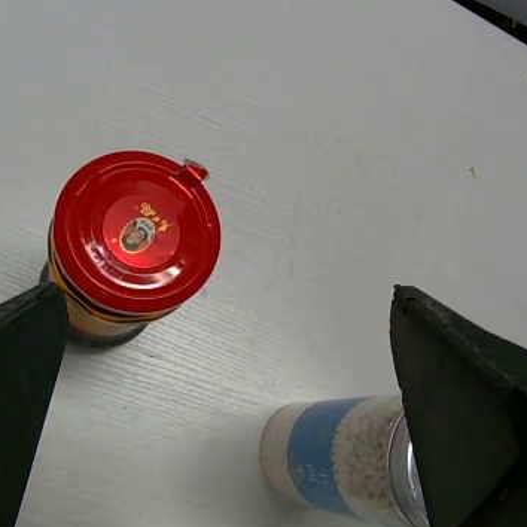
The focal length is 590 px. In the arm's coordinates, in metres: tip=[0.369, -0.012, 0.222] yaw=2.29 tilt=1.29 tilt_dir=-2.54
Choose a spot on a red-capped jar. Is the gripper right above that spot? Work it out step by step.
Red-capped jar: pixel (136, 230)
Spot straight below the gripper: (93, 388)
Offset right in the picture ≈ -0.011 m (as if seen from straight overhead; perspective puts the point's pixel right of the landing spot)
Offset up in the picture ≈ 0.044 m
Picture right, in the arm's axes = (cos(yaw), sin(yaw)) = (cos(2.29), sin(2.29)) = (-0.659, 0.752)
Picture up, in the arm's axes = (-sin(yaw), cos(yaw)) = (-0.752, -0.659)
Move = offset right · picture right + offset up · picture up = -0.011 · (-0.659, 0.752) + 0.044 · (-0.752, -0.659) = (-0.026, -0.037) m
Target = tip + move = (0.369, -0.012) + (-0.026, -0.037) = (0.343, -0.049) m
Length of the move = √((-0.026)² + (-0.037)²) = 0.045 m
Lined up (within 0.02 m)? 0.045 ≥ 0.02, so no
